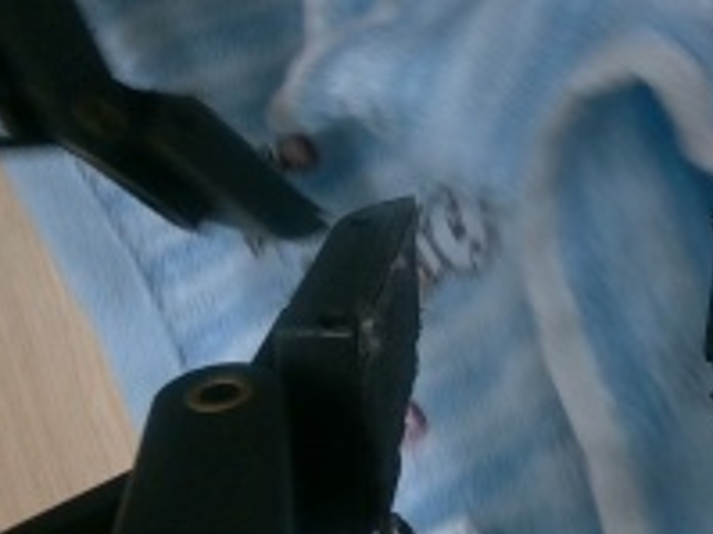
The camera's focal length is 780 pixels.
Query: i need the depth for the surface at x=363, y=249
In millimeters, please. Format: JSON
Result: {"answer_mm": 92}
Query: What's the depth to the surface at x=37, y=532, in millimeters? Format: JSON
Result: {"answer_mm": 69}
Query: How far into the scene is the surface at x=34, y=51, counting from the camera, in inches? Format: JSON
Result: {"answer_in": 3}
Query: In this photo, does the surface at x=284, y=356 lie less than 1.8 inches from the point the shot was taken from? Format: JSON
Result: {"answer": false}
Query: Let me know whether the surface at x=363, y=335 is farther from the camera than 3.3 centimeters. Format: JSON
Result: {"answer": true}
